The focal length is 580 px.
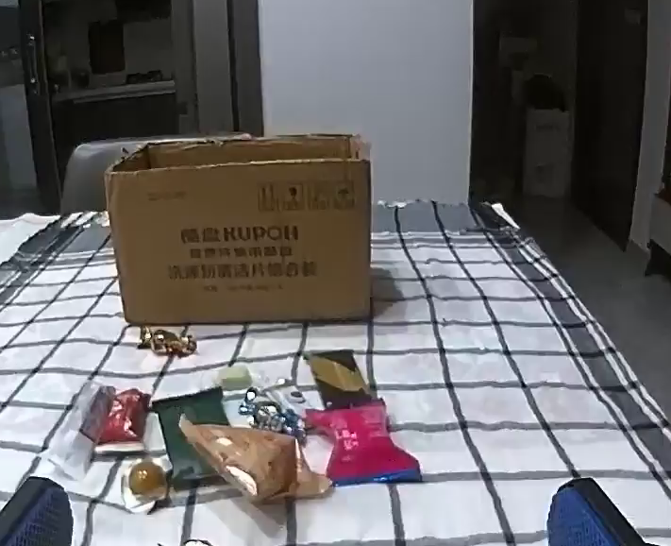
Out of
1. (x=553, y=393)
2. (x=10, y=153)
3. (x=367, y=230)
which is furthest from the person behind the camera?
(x=10, y=153)

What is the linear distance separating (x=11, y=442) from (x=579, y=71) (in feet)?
11.34

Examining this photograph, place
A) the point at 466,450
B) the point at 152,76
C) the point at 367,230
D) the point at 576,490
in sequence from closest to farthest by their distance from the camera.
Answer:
the point at 576,490 < the point at 466,450 < the point at 367,230 < the point at 152,76

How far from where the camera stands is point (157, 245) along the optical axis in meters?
0.48

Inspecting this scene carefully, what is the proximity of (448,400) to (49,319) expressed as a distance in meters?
0.38

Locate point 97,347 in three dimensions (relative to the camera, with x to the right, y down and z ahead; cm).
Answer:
(-20.5, 6.2, 47.0)

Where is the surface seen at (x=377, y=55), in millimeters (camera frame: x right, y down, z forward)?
(117, -584, 1487)

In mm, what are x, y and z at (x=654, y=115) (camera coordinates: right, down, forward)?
(1434, -720, 2273)

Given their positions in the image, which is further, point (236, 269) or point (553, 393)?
point (236, 269)

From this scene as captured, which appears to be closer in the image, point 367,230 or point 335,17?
point 367,230

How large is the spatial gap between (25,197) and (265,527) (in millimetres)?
1847

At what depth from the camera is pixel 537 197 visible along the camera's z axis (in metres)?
3.43

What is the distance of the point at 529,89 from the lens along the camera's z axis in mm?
3265

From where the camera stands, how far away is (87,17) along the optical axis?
3356mm

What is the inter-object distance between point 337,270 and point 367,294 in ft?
0.11

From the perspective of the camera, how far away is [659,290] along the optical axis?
85.86 inches

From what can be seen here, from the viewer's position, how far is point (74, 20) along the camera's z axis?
11.012 ft

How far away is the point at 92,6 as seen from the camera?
3.32 meters

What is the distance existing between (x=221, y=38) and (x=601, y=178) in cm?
223.4

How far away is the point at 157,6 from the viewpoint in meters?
3.34

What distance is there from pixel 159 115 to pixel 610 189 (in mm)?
2624

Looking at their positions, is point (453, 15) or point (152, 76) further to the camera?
point (152, 76)

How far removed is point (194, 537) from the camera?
0.28 m
